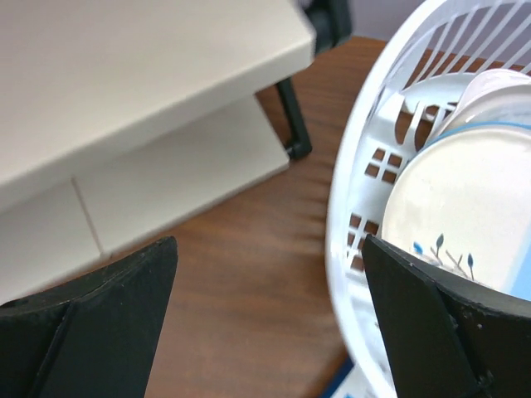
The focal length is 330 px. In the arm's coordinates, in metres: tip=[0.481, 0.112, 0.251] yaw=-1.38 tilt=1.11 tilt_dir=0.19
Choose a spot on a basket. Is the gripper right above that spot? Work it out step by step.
Basket: pixel (393, 119)
Spot straight below the gripper: (271, 267)
Gap right in the image ≈ 0.134 m
Gap up in the image ≈ 0.155 m
Image right, in the arm's axes = (cos(yaw), sin(yaw)) = (cos(-1.38), sin(-1.38)) = (0.190, -0.982)
Image up, in the arm's axes = (-sin(yaw), cos(yaw)) = (0.982, 0.190)
Move = gap right × image right + gap up × image up = 0.134 × (0.190, -0.982) + 0.155 × (0.982, 0.190) = (0.178, -0.102) m
New position = tip + move = (0.481, 0.112) + (0.178, -0.102) = (0.659, 0.010) m
Distance to move = √(0.178² + (-0.102)²) = 0.205 m
Lined up (within 0.02 m)? 0.205 ≥ 0.02, so no
